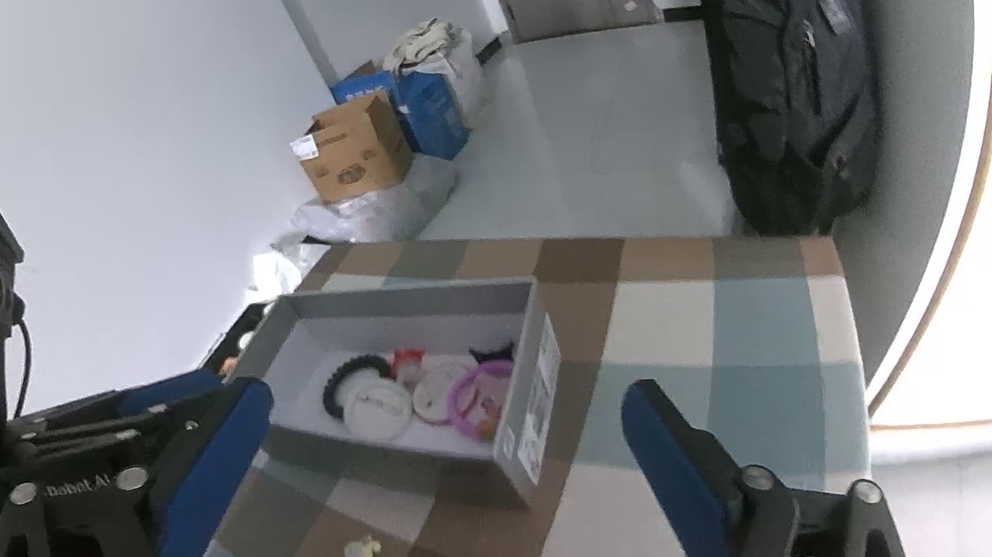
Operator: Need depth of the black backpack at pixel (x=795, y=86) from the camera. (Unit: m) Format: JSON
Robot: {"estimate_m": 0.277}
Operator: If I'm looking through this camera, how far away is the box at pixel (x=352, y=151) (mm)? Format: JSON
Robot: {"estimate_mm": 1160}
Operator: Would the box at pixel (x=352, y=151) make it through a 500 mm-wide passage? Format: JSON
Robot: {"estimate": true}
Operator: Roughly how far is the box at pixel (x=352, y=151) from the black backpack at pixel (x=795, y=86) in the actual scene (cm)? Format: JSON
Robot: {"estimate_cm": 105.0}
